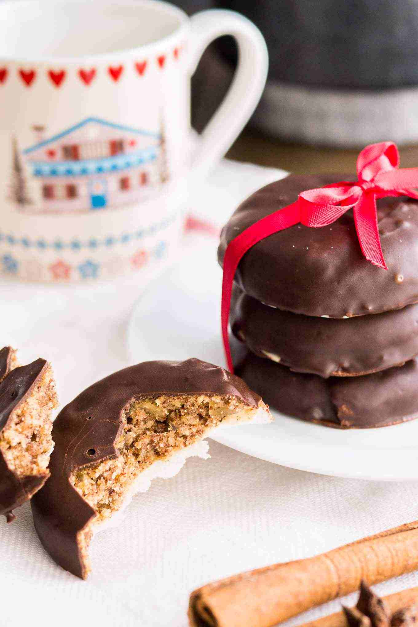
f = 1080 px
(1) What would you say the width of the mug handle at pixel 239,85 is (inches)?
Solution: 1 inch
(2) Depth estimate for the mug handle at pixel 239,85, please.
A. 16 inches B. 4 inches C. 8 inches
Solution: A
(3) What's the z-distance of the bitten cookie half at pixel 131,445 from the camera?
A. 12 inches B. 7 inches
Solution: A
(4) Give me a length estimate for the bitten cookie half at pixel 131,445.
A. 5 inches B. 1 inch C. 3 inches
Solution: C
